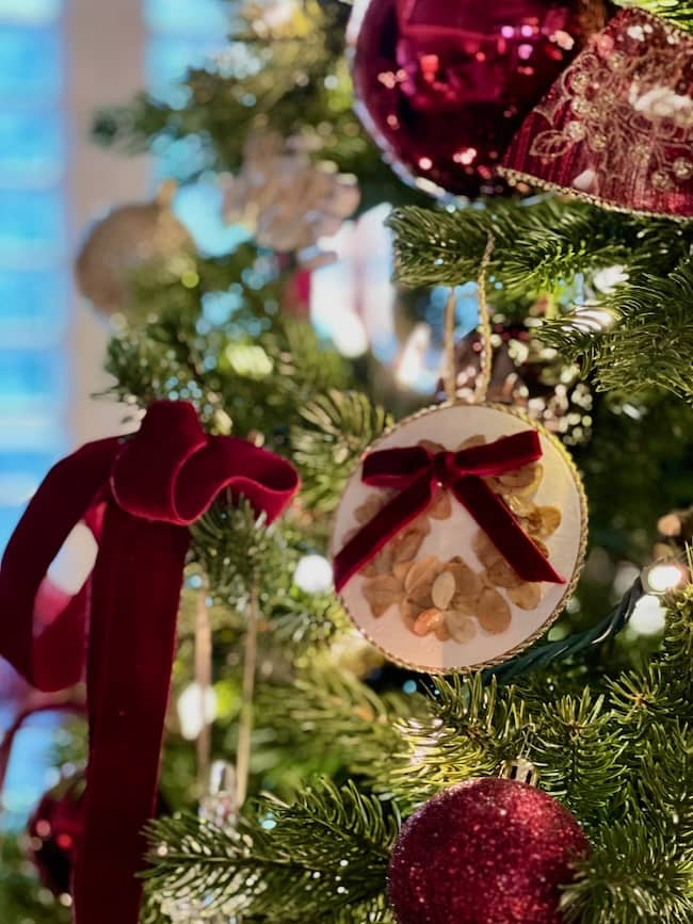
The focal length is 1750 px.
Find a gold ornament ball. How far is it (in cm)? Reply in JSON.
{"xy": [128, 250], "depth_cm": 90.4}
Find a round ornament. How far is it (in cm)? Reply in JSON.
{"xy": [460, 538], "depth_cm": 55.4}
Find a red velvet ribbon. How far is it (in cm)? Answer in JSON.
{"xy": [464, 487], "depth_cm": 55.3}
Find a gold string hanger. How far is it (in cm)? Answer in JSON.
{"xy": [482, 333], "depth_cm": 58.9}
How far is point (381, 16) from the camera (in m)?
0.60
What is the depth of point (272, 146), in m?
0.78
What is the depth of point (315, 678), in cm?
67.5
